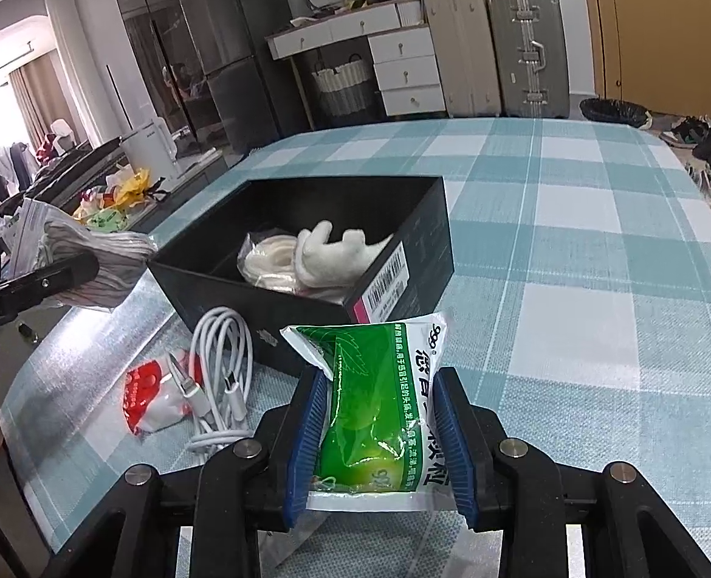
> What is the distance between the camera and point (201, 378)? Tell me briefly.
Approximately 17.0 cm.
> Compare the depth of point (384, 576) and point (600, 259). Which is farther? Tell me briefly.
It's point (600, 259).
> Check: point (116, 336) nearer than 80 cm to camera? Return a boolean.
True
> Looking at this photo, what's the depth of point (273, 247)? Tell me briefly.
Somewhere near 30.2 cm.
